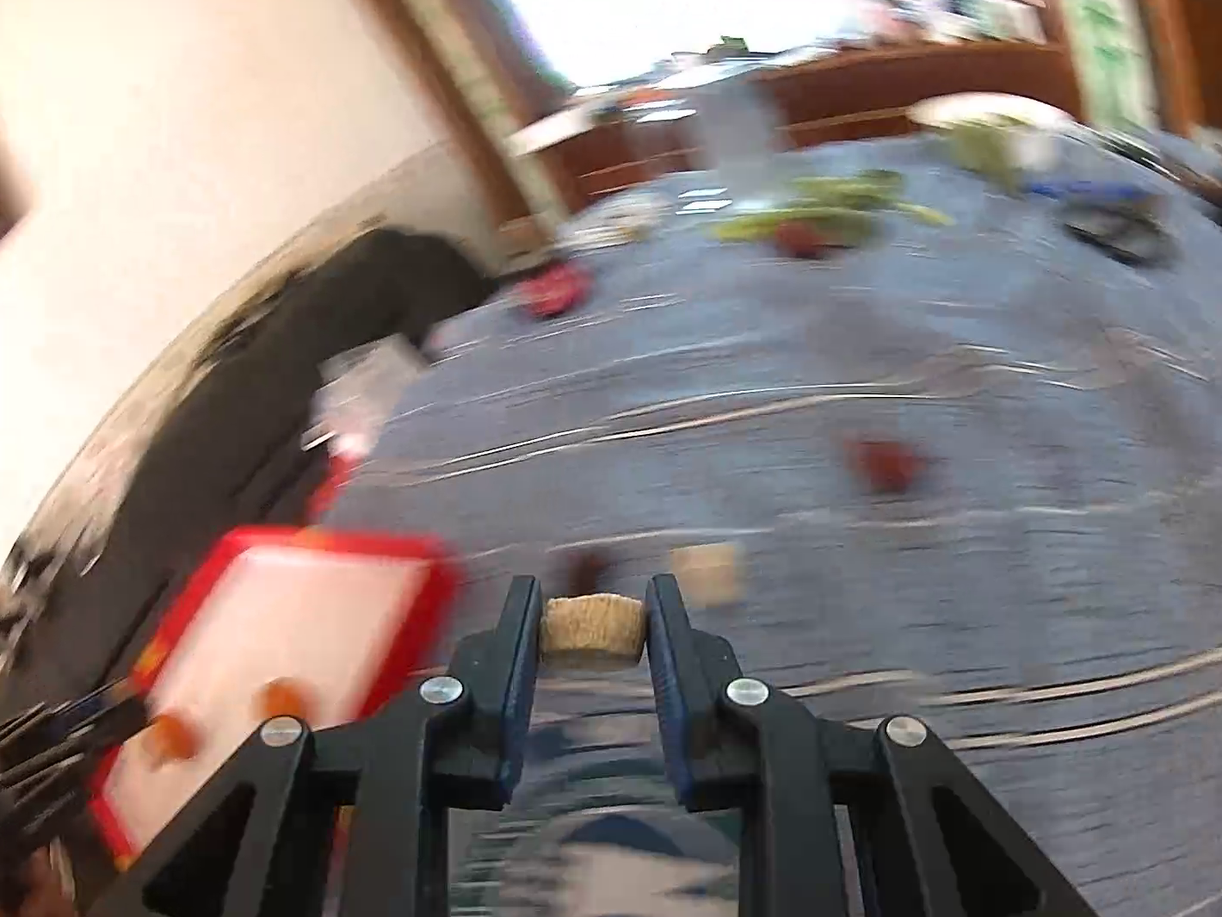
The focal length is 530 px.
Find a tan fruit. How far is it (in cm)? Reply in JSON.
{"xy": [594, 635], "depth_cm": 11.1}
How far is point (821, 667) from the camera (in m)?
0.150
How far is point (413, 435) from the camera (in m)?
0.407
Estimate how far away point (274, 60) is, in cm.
98.5
